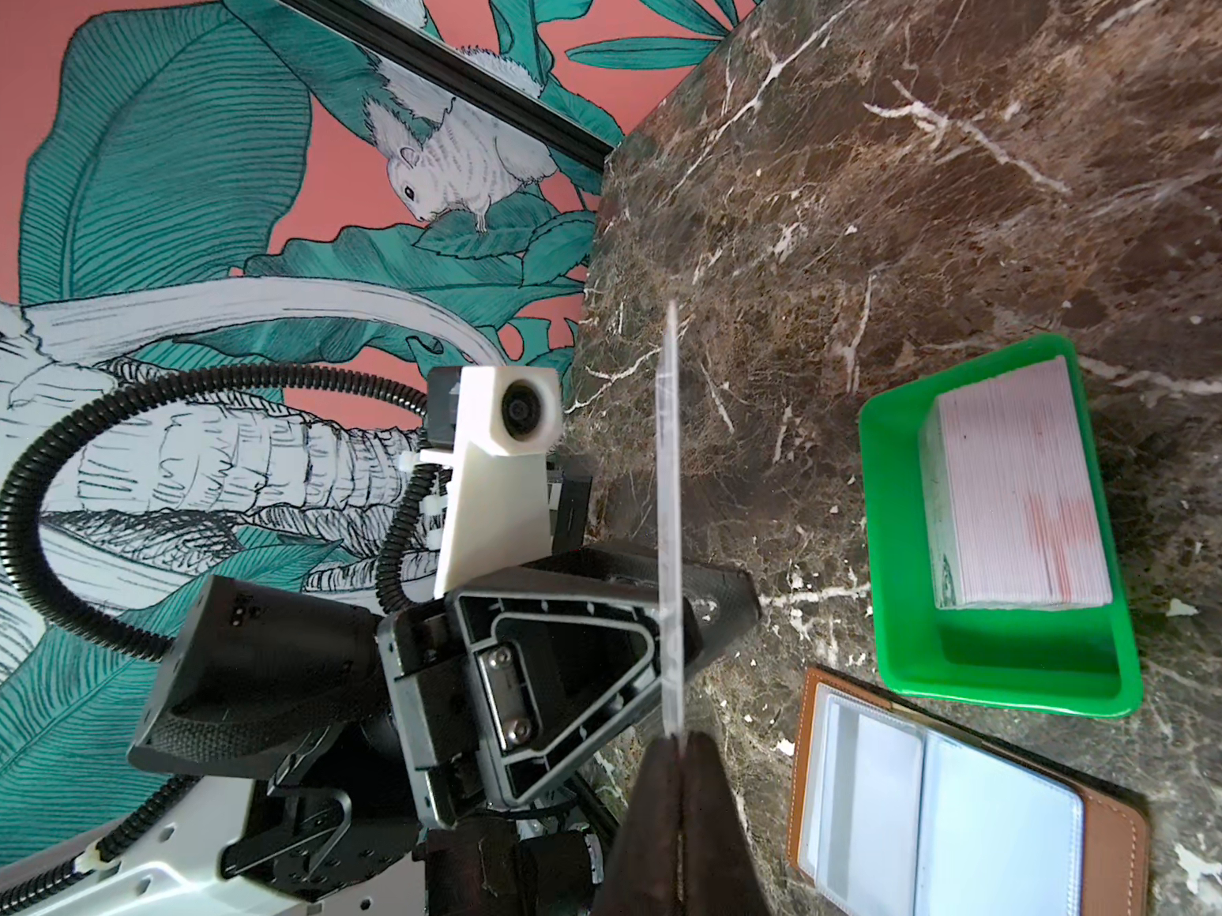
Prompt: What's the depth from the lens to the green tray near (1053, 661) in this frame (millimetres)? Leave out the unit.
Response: 220

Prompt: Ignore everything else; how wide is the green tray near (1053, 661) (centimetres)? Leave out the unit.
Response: 9.3

